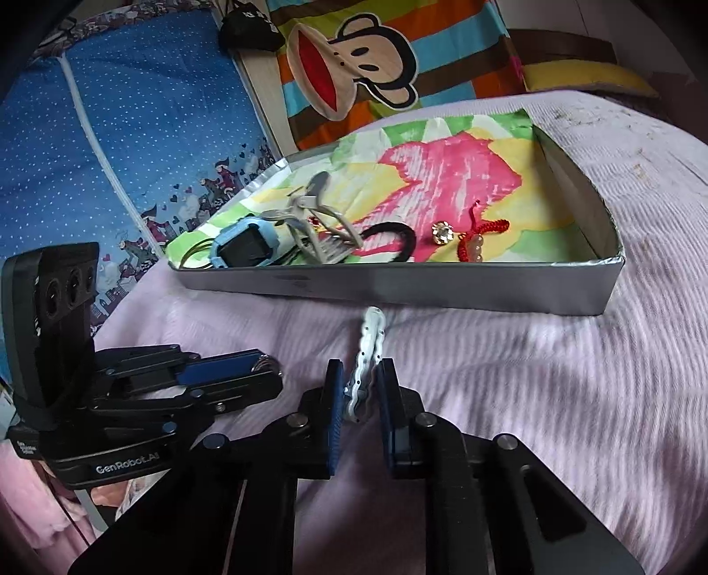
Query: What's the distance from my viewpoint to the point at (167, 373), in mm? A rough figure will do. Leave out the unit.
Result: 137
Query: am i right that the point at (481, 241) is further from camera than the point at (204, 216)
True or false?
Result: False
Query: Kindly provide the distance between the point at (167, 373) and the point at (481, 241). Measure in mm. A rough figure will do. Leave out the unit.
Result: 208
